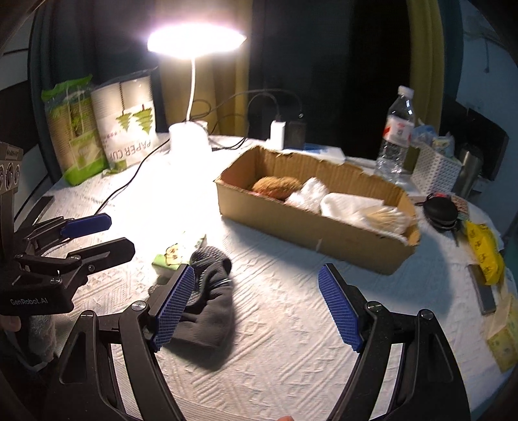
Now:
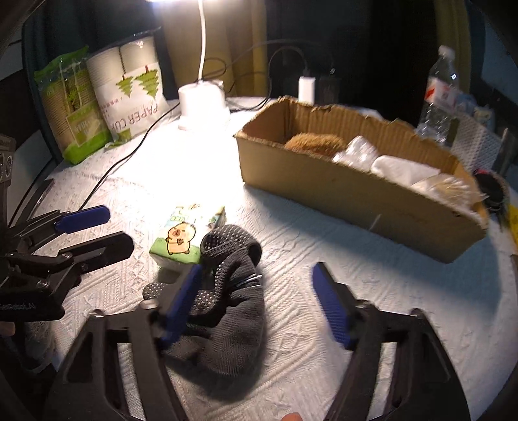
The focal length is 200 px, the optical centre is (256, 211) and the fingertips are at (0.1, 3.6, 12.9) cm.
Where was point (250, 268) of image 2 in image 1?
[224, 275]
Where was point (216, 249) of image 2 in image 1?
[200, 261]
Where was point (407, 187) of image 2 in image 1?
[337, 219]
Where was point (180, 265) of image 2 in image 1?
[173, 272]
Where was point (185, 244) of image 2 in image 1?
[179, 259]
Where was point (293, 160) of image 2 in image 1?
[255, 202]
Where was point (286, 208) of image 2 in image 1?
[252, 235]
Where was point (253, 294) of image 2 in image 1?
[225, 291]
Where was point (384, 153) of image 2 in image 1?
[333, 191]
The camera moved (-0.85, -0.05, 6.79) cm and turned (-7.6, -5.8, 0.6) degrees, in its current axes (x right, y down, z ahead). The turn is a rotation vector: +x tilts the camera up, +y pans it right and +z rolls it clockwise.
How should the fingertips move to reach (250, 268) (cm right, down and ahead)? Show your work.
Same point in image 1: (224, 275)
Lens distortion: too large to triangulate
Estimated depth ≈ 12.7 cm
Right of the camera = (x − centre x) × depth ÷ focal length = (250 − 256) × 12.7 ÷ 200 = -0.4 cm
Down from the camera = (y − centre y) × depth ÷ focal length = (268 − 211) × 12.7 ÷ 200 = 3.6 cm
Offset = (right, down, depth) − fingertips = (-0.4, 3.6, 12.7) − (0.1, 3.6, 12.9) = (-0.5, 0.0, -0.2) cm
Between the fingers? yes
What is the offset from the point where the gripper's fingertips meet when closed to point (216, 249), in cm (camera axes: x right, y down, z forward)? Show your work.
Same point in image 1: (200, 261)
Lens distortion: too large to triangulate
Estimated depth ≈ 13.2 cm
Right of the camera = (x − centre x) × depth ÷ focal length = (216 − 256) × 13.2 ÷ 200 = -2.6 cm
Down from the camera = (y − centre y) × depth ÷ focal length = (249 − 211) × 13.2 ÷ 200 = 2.5 cm
Offset = (right, down, depth) − fingertips = (-2.6, 2.5, 13.2) − (0.1, 3.6, 12.9) = (-2.7, -1.1, 0.3) cm
Between the fingers? maybe
